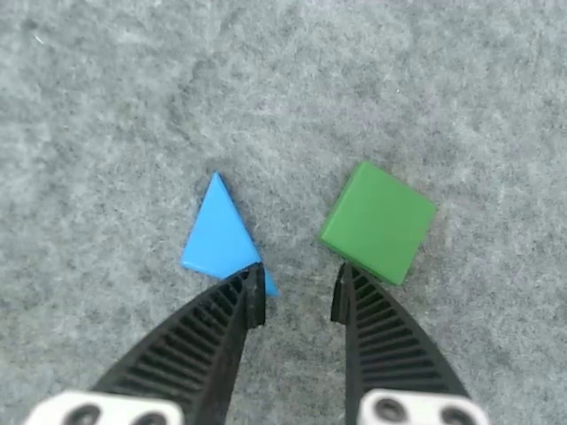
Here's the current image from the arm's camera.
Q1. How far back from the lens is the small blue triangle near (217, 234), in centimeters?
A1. 13.7

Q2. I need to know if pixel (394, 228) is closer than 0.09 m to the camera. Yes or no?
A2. no

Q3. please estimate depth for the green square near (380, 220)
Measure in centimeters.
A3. 15.0

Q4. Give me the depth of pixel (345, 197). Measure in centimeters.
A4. 14.9

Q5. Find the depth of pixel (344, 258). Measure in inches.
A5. 6.1

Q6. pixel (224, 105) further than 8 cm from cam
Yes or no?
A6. yes

